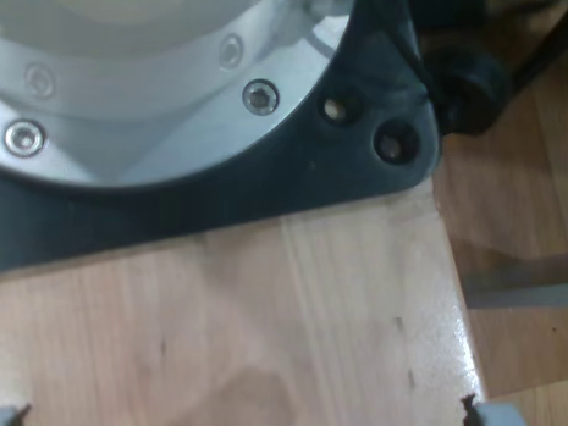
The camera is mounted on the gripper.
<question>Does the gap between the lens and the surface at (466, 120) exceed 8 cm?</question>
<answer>Yes.</answer>
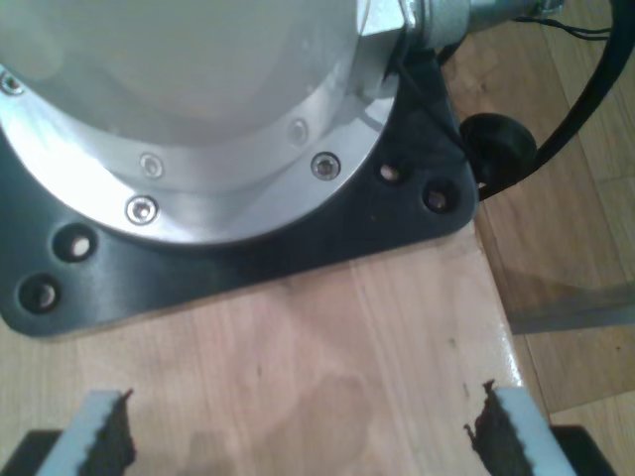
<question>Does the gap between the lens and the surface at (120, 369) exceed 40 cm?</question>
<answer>No.</answer>
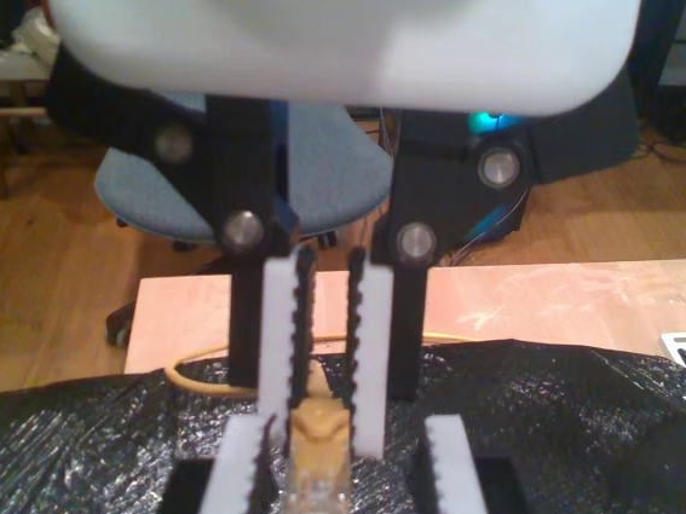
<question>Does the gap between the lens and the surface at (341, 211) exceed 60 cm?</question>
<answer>Yes.</answer>
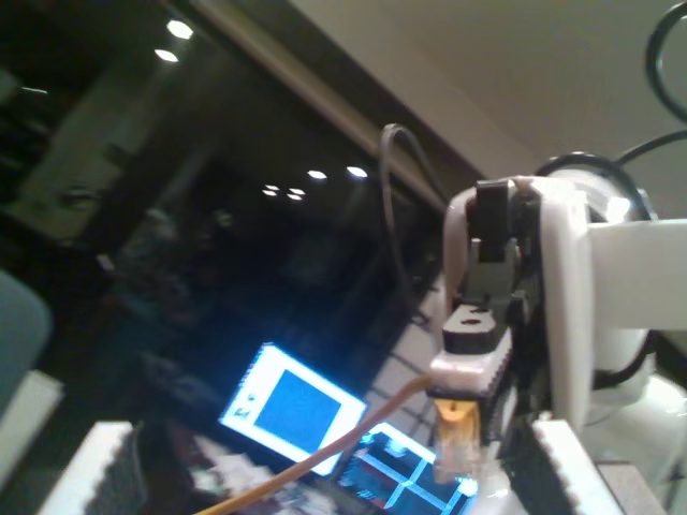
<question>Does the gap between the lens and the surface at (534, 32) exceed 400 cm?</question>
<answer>No.</answer>
